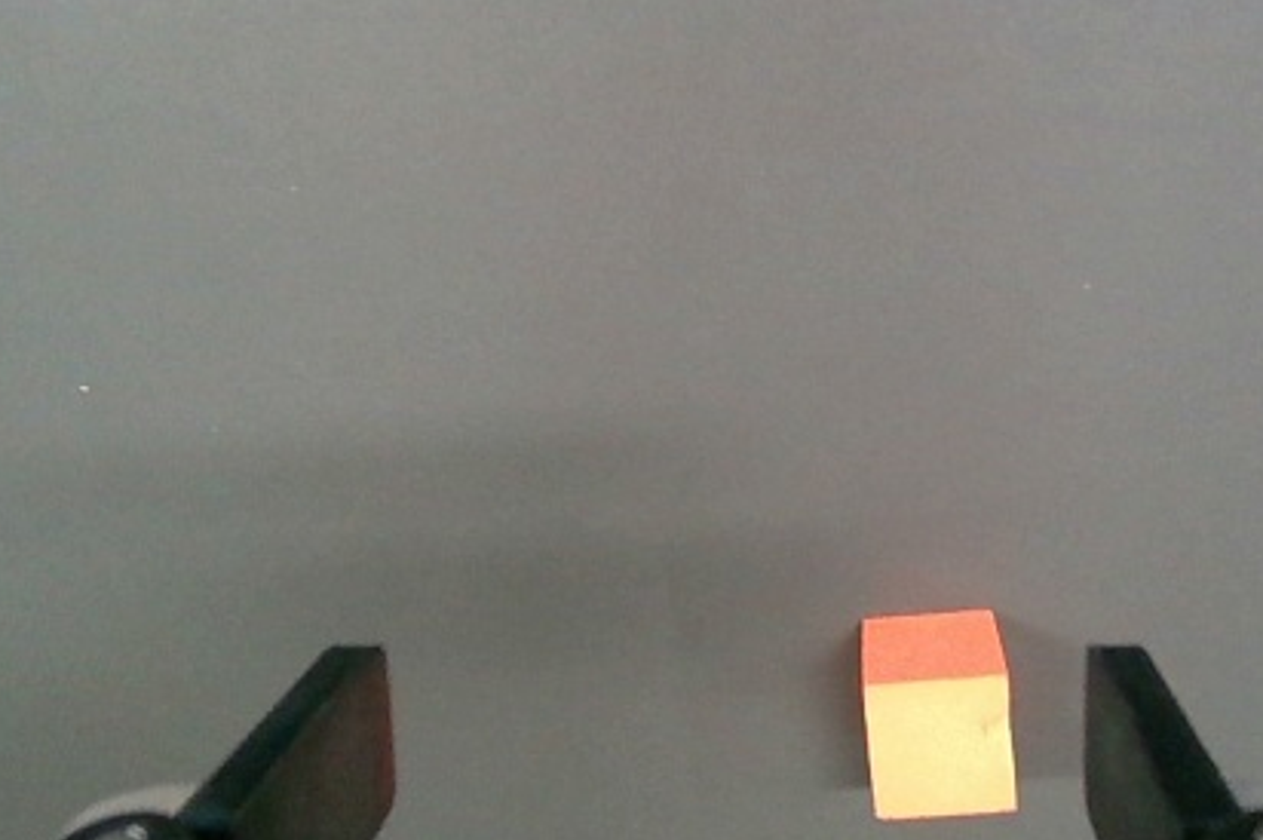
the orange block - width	5.9 cm
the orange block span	8.4 cm
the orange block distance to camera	50.6 cm
